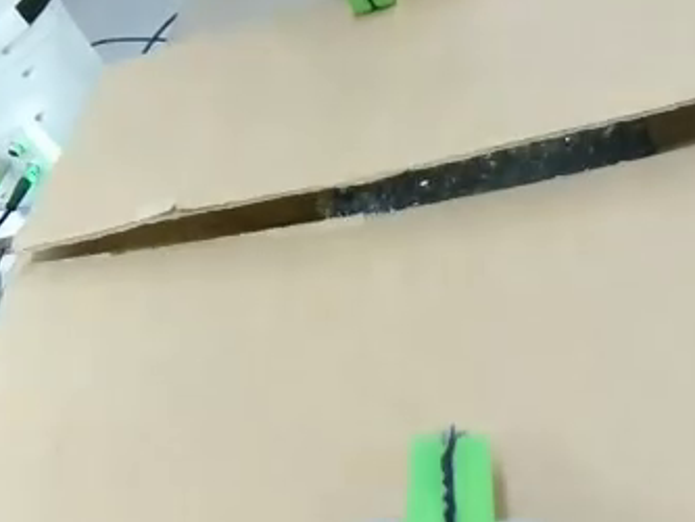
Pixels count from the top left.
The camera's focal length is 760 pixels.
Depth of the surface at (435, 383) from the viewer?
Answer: 16.9 cm.
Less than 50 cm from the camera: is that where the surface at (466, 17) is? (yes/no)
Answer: Yes.
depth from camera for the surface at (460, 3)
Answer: 26.1 cm.
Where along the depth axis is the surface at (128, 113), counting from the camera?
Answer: 29.6 cm.
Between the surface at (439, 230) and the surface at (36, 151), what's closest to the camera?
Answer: The surface at (439, 230).
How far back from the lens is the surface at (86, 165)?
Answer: 27.7 cm.
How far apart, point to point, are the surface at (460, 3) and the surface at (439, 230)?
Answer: 10.8 cm.
